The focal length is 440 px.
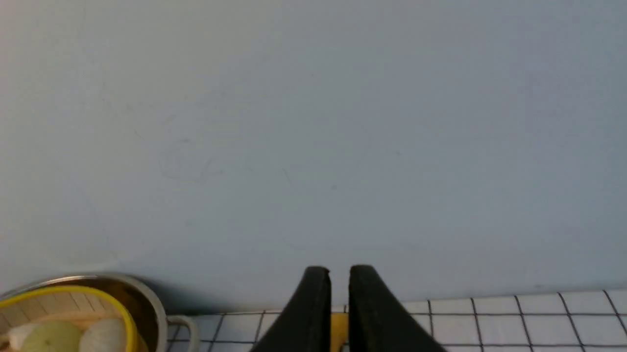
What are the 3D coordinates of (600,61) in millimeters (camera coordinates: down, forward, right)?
(-87, 315, 196)

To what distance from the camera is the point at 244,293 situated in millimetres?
505

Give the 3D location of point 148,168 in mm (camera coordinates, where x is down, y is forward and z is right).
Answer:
(-14, 398, -156)

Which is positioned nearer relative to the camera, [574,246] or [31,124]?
[31,124]

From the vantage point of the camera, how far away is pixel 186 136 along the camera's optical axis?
37.4 centimetres

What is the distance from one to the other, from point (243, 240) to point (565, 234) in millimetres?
311

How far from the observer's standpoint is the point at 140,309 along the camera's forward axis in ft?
1.452

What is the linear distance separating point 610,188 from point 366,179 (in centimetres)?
20.9

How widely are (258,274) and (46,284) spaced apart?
0.229 metres

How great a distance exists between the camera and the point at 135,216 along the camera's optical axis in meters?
0.437

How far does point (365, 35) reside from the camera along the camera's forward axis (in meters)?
0.313

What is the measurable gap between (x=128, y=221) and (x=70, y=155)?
0.084 meters

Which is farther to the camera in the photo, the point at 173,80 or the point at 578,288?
the point at 578,288

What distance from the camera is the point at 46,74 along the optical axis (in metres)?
0.345

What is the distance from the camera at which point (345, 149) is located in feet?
1.225

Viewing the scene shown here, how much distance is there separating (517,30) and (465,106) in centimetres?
6.3

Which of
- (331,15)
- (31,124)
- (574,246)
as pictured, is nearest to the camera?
(331,15)

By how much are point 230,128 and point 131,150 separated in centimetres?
9.4

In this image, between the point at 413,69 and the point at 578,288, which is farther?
the point at 578,288

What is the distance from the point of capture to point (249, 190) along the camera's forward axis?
1.338ft

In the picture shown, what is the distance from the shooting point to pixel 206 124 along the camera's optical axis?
366 mm

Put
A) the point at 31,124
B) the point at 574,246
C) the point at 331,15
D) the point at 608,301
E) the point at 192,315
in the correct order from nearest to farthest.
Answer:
the point at 331,15 → the point at 31,124 → the point at 574,246 → the point at 608,301 → the point at 192,315

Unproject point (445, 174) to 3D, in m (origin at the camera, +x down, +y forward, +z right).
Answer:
(-0.009, 0.384, 0.106)
